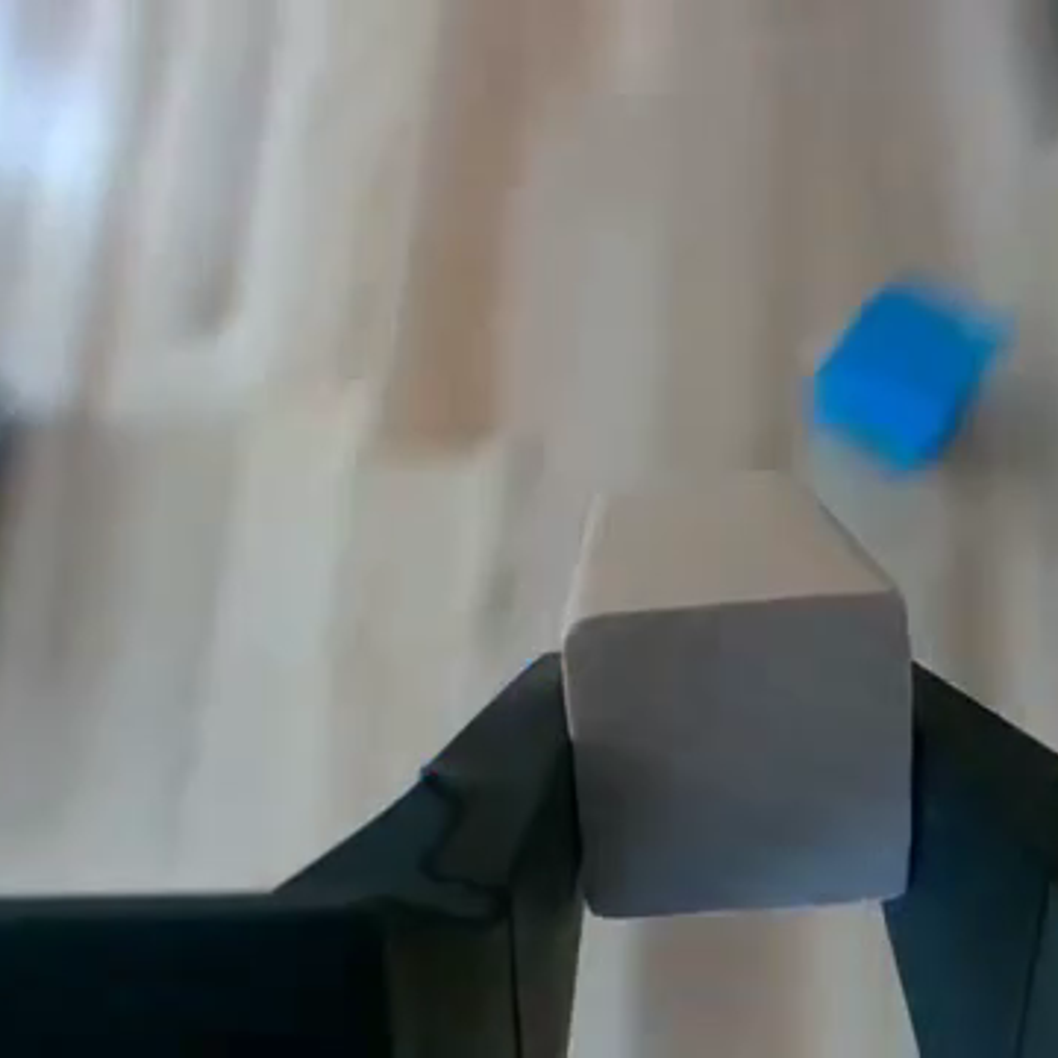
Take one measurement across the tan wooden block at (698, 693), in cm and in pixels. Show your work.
True size ≈ 3.0 cm
Edge pixels: (567, 701), (910, 682)
Apparent size = √((910 - 567)² + (701 - 682)²) = 344 px
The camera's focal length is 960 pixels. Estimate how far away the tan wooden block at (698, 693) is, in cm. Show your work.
Distance from the camera = focal length × true size / apparent size = 960 × 3.0 / 344 = 8.4 cm
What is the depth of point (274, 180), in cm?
31.3
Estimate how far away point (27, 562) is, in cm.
29.3
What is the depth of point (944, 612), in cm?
22.9
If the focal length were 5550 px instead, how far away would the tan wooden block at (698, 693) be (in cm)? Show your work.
Distance from the camera = focal length × true size / apparent size = 5550 × 3.0 / 344 = 48.4 cm
